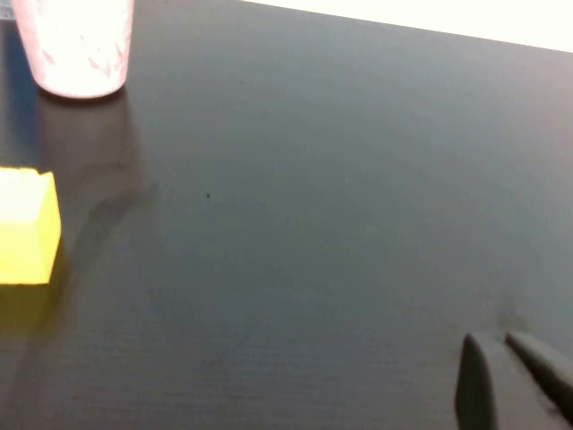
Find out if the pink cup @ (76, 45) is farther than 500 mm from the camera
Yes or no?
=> No.
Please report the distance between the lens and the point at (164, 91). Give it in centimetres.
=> 38.3 cm.
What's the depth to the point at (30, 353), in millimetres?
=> 209 mm.
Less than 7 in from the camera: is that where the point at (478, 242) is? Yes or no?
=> No.
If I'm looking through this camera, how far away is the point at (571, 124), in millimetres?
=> 450 mm.
